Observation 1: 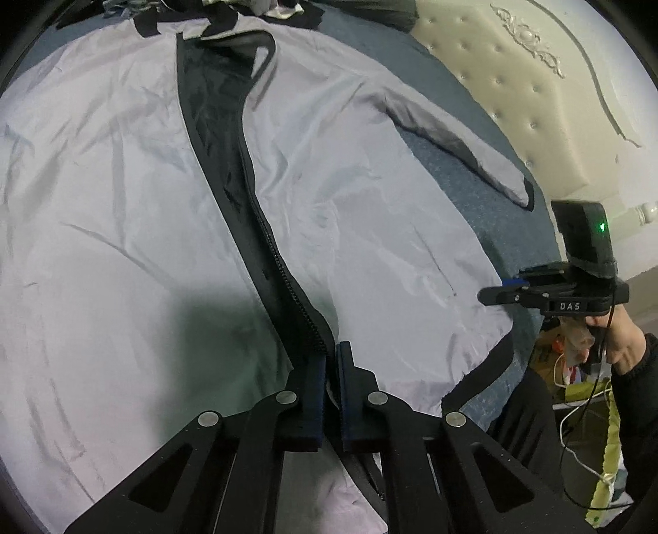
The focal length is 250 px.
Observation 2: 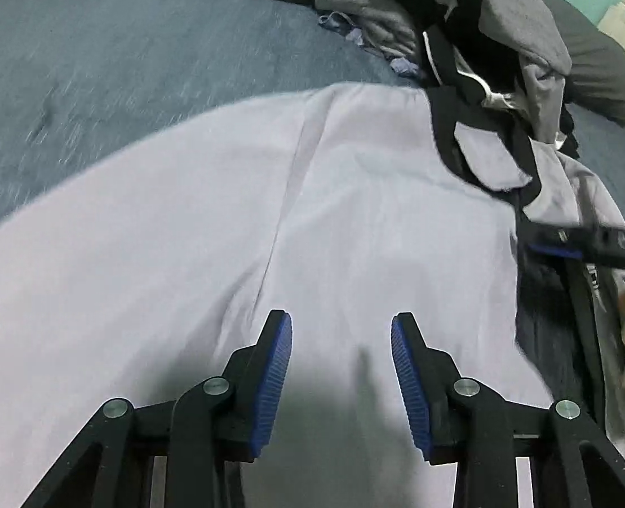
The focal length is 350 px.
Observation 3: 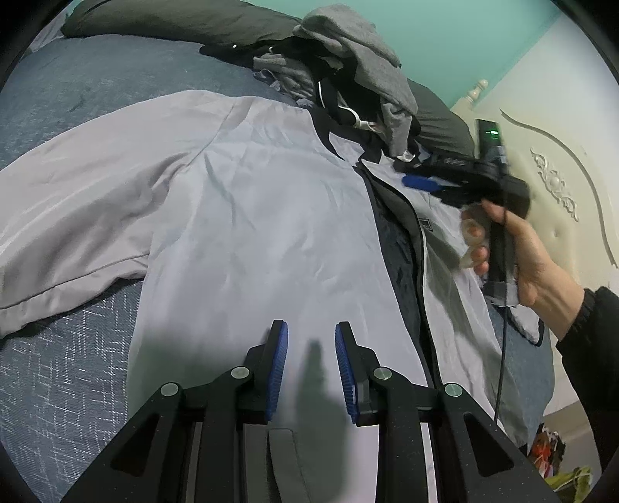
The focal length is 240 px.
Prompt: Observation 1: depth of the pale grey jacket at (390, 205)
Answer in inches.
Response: 8.8in

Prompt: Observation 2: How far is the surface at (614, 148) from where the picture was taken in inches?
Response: 23.0in

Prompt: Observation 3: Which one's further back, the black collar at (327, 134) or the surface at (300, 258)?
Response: The black collar at (327, 134)

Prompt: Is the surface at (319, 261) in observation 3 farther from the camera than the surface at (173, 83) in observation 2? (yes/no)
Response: No

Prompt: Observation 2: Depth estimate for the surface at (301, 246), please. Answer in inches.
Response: 7.1in

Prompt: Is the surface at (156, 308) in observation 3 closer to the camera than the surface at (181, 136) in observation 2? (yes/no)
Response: Yes

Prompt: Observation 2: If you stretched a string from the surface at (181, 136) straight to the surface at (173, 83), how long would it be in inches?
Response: 4.1in

